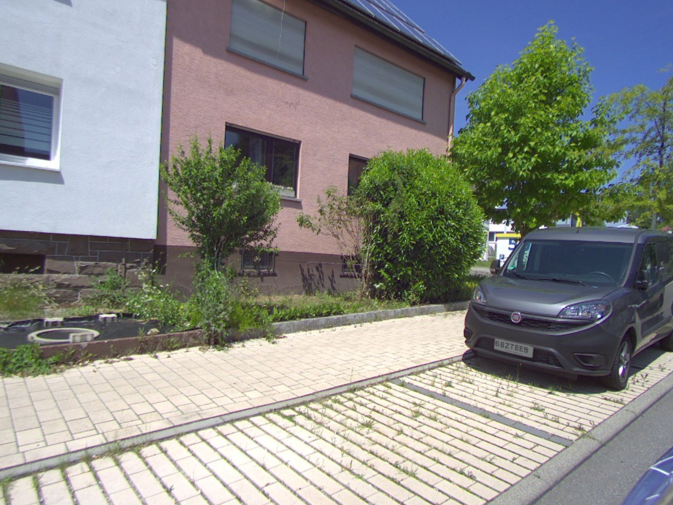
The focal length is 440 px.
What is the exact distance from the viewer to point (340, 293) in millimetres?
9899

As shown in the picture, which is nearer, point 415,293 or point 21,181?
point 21,181

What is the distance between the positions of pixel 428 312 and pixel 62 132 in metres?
7.26

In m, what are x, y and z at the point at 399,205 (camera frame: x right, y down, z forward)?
(1.25, -0.90, 8.78)

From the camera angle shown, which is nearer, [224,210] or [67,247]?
[224,210]

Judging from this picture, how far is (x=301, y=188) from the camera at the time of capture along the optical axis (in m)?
10.3

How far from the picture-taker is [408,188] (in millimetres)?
9288

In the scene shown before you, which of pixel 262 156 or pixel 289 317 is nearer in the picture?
pixel 289 317

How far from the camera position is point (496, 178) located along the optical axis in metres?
12.8

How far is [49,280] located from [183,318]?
2.40 m

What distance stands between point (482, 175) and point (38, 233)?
1118cm

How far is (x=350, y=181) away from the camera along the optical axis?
11.9 meters

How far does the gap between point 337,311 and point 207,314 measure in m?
2.52

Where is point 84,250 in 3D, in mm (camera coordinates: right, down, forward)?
(-4265, -33, 7165)

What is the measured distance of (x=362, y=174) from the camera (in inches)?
406

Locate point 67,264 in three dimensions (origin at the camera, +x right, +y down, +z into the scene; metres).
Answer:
(-4.46, 0.19, 7.01)

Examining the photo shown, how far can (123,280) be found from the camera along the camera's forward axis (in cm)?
747

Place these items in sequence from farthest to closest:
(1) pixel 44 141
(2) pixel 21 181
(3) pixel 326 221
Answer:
(3) pixel 326 221 > (1) pixel 44 141 > (2) pixel 21 181

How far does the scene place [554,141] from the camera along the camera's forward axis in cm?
1223

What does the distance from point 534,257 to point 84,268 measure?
736 centimetres

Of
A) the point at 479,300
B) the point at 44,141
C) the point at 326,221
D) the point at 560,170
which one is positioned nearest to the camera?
the point at 479,300

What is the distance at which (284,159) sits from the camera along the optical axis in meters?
10.3

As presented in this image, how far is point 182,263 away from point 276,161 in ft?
10.9
